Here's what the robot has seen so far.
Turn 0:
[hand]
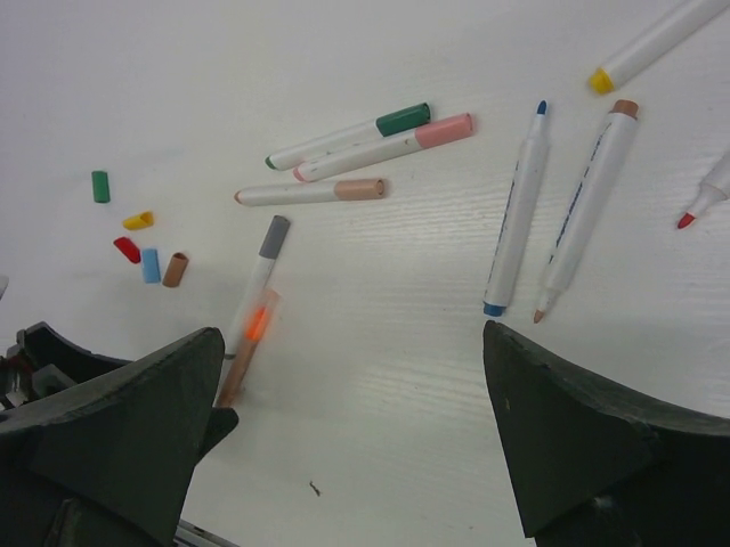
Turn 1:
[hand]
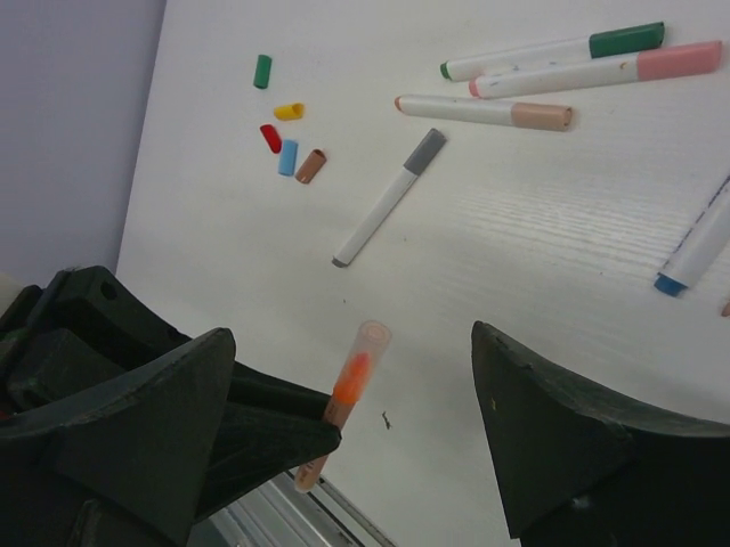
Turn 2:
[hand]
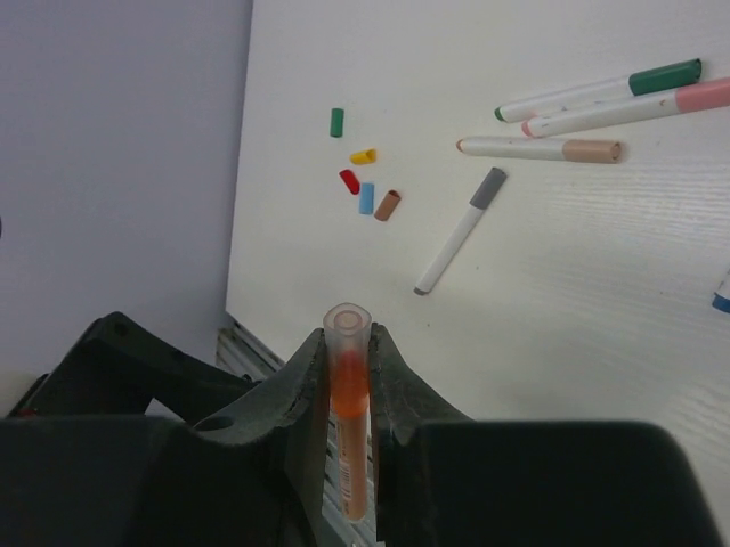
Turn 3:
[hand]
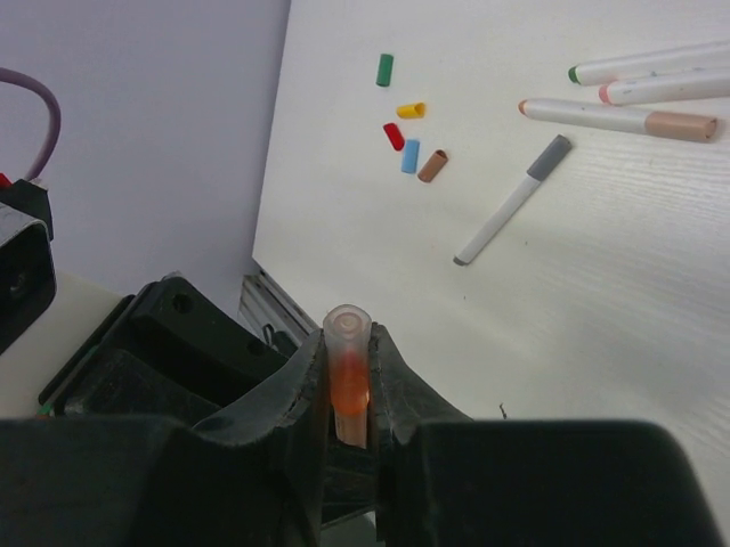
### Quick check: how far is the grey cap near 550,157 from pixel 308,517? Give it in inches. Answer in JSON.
{"estimate_in": 10.9}

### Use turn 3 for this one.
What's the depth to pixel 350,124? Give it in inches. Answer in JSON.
{"estimate_in": 20.7}

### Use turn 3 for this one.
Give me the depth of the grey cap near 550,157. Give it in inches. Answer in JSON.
{"estimate_in": 11.5}

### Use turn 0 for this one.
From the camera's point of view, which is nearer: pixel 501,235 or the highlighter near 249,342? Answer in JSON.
{"estimate": "pixel 501,235"}

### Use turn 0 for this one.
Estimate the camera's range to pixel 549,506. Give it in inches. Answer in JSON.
{"estimate_in": 3.8}

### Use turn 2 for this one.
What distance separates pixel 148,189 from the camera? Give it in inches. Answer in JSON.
{"estimate_in": 27.7}

